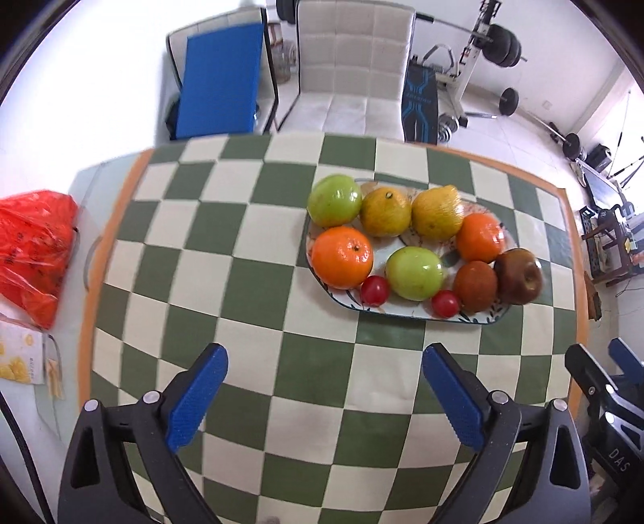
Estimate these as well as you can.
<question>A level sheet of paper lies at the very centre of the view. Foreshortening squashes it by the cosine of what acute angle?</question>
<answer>Approx. 18°</answer>
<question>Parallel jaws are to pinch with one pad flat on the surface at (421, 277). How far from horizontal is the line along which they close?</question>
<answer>Approx. 72°</answer>
